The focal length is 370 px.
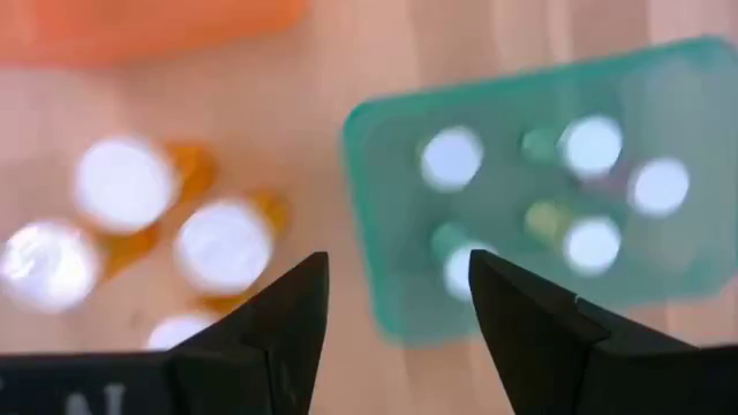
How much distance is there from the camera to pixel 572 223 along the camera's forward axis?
19.4cm

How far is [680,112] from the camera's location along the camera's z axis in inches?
9.30

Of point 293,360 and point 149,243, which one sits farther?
point 149,243

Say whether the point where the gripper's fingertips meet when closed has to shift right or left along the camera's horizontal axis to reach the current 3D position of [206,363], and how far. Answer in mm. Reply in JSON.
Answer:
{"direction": "left", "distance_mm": 29}

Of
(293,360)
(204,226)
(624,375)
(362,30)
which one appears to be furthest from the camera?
(362,30)

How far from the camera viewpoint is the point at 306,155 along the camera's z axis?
24.2 centimetres

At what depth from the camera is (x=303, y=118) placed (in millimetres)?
238

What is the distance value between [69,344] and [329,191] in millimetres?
221

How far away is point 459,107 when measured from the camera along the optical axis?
0.236 m

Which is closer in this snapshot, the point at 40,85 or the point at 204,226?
the point at 204,226

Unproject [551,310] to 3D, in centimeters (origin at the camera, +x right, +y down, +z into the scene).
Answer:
(3.4, 1.9, 6.9)

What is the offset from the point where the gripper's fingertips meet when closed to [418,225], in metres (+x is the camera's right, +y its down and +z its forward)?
(0.023, -0.007, 0.141)

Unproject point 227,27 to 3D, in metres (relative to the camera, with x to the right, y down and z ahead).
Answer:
(-0.086, -0.111, 0.227)

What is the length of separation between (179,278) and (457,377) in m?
0.211

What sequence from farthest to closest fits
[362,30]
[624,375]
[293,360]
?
[362,30], [293,360], [624,375]

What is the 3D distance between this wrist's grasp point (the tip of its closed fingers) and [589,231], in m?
0.130

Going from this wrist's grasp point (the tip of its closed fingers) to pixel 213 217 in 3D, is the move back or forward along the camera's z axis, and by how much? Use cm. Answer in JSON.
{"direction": "forward", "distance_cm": 7.0}

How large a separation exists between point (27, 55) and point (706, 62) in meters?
0.424

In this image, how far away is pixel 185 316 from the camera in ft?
0.624

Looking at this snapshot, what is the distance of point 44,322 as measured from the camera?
0.264m

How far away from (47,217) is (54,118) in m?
0.067

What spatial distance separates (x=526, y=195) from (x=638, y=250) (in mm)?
90

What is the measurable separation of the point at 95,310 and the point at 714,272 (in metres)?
0.436

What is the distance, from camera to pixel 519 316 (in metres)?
0.078

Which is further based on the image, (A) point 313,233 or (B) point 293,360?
(A) point 313,233

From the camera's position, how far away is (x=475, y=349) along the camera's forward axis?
26.9 cm

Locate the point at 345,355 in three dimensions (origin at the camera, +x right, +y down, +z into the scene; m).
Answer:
(-0.017, 0.107, 0.270)
